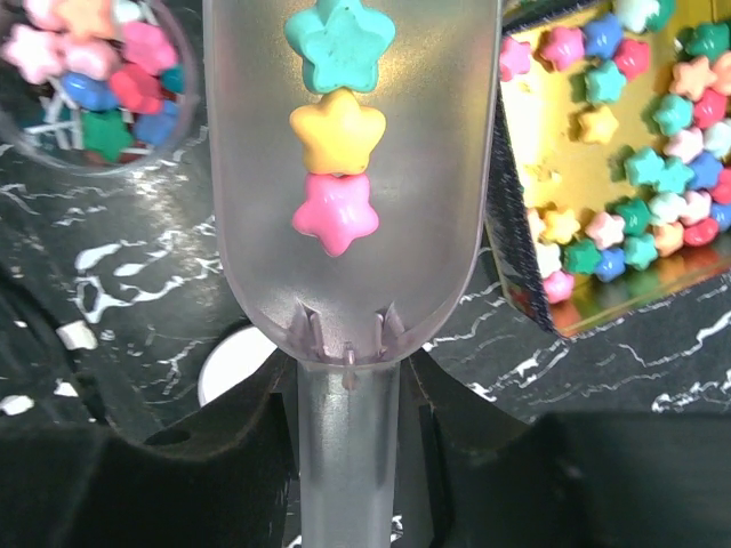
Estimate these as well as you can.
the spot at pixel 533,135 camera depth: 0.30 m
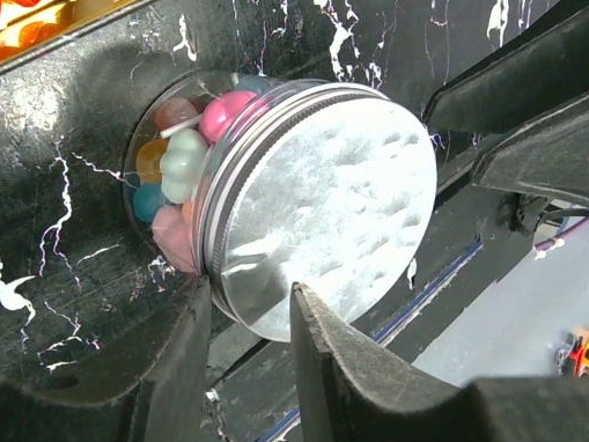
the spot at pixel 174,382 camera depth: 0.08 m
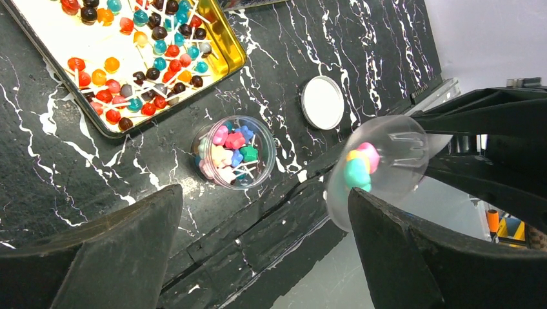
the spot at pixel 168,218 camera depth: 0.13 m
